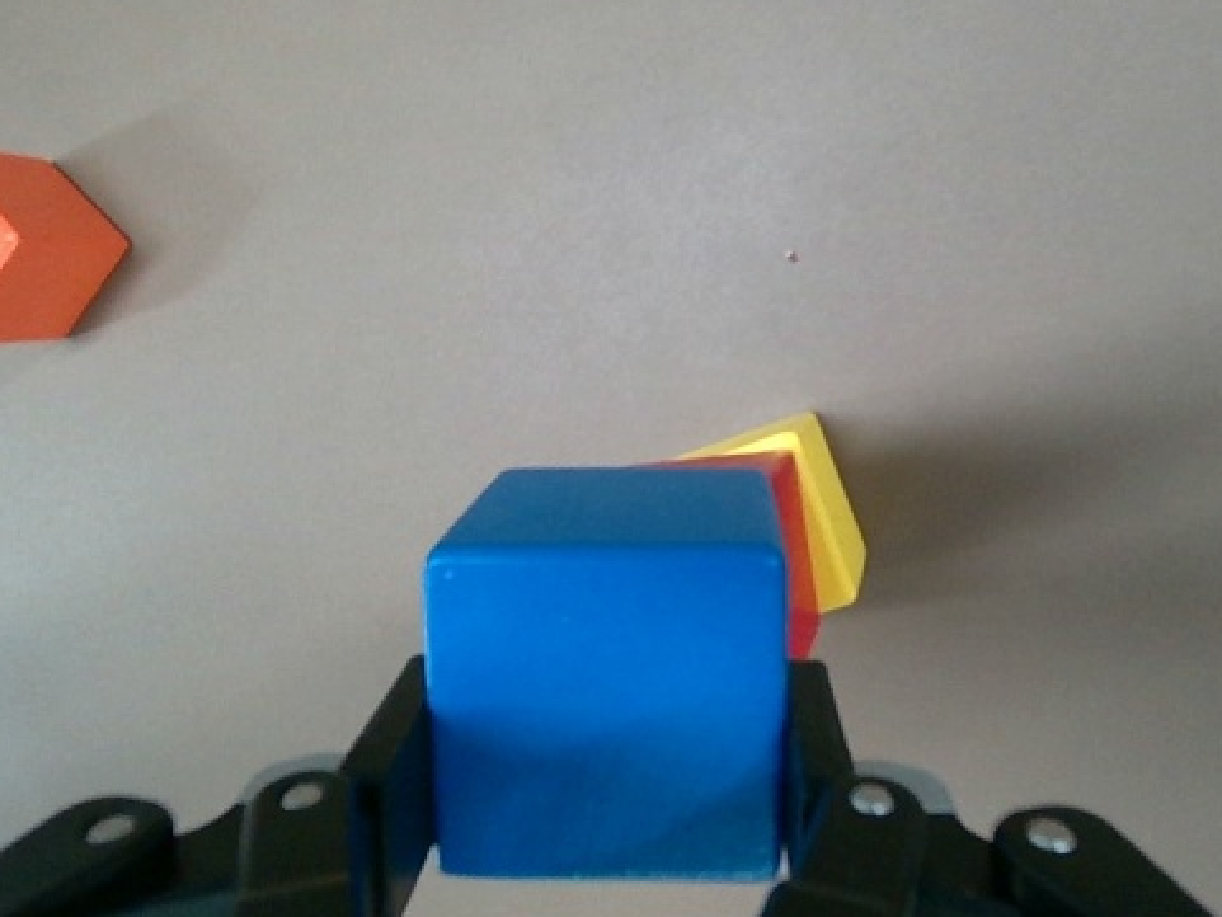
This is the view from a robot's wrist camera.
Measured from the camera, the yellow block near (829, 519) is 26.5 cm away.
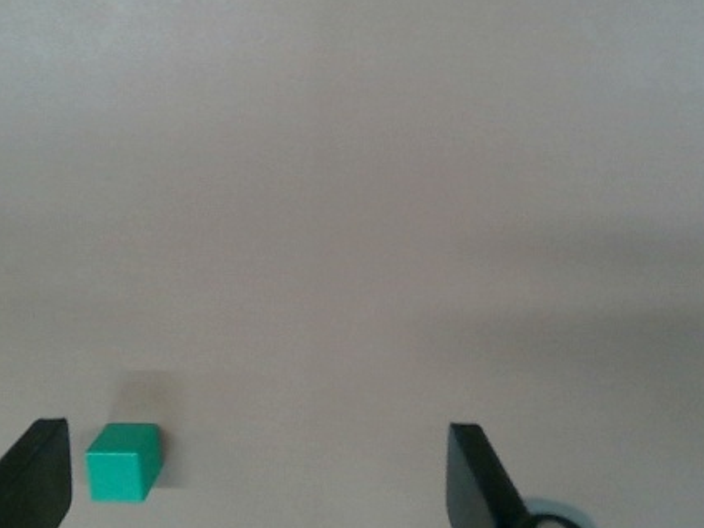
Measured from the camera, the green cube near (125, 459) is 56.0 cm away.
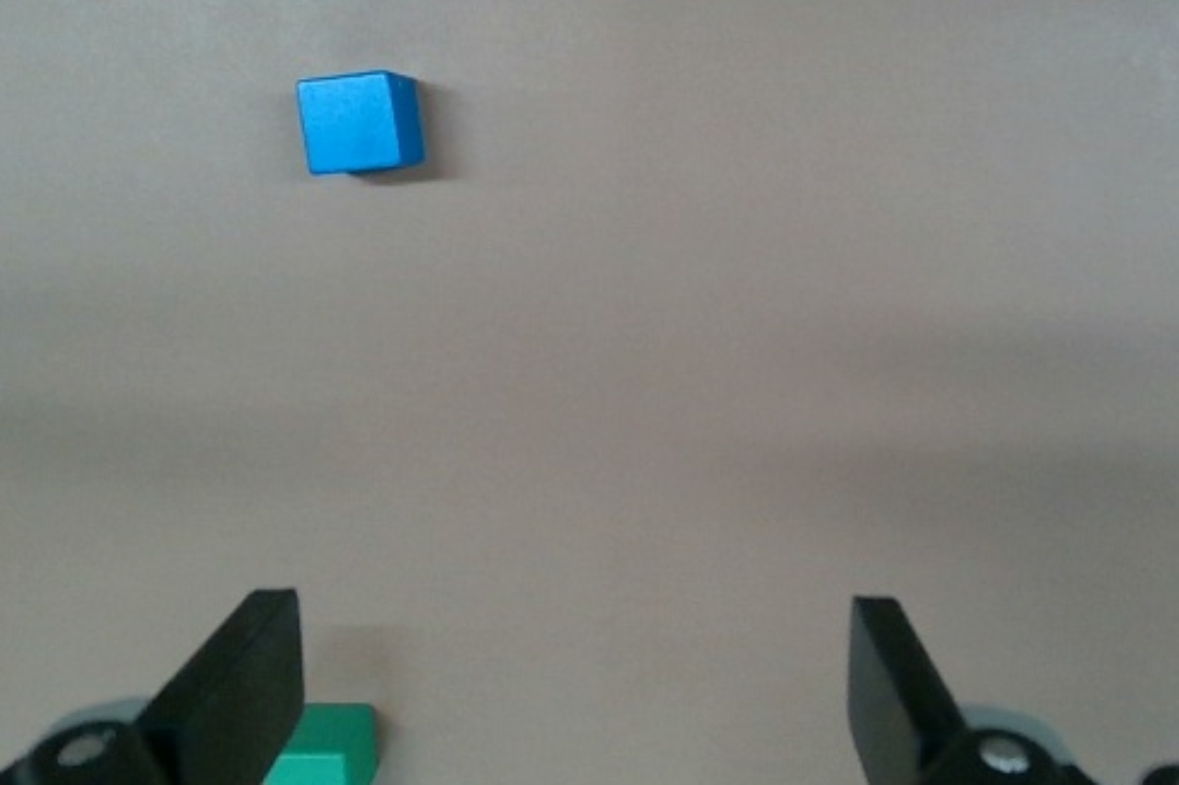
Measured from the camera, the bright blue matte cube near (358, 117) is 47.9 cm away.
